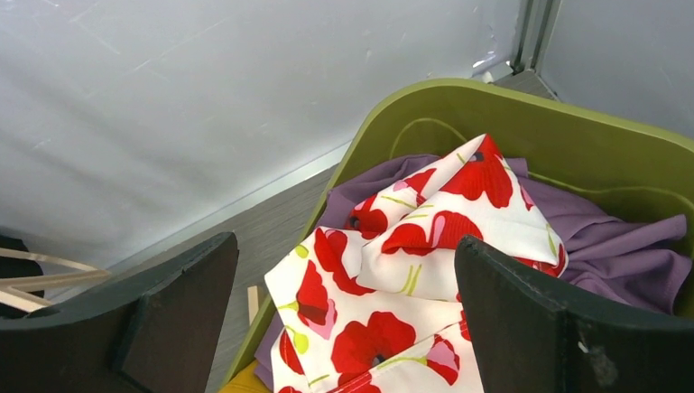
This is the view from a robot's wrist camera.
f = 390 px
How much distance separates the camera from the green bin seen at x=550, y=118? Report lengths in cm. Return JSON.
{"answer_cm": 29.8}
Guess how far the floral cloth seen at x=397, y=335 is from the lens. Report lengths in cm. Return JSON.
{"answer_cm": 24.9}
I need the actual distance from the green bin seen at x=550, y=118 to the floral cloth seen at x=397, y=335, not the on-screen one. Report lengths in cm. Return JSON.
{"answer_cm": 20.1}
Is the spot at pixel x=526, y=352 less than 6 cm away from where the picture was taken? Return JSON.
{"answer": false}
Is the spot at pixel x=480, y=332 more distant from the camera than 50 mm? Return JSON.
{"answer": true}
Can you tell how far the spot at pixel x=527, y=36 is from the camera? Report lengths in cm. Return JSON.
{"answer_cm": 47.1}
